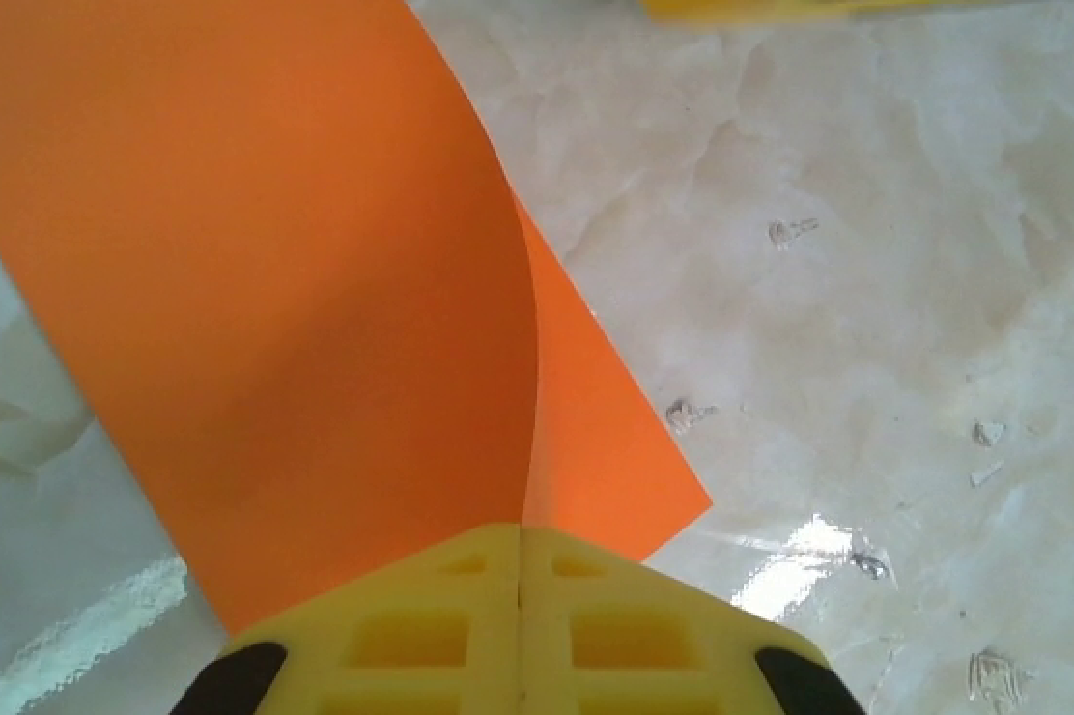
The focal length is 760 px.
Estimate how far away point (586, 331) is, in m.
0.17
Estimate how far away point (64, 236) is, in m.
0.15
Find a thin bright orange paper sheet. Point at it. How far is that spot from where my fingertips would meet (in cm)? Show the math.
Where the fingertips would meet: at (521, 566), depth ≈ 9.4 cm
Thin bright orange paper sheet: at (215, 151), depth ≈ 15.7 cm
Forward = object depth − fingertip depth = 15.7 − 9.4 = 6.3 cm
Right of the fingertips ≈ -6.3 cm
Down from the fingertips ≈ -6.3 cm
Straight-line distance = √(forward² + right² + down²) = √(6.3² + (-6.3)² + (-6.3)²) = 10.9 cm
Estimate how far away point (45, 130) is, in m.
0.15
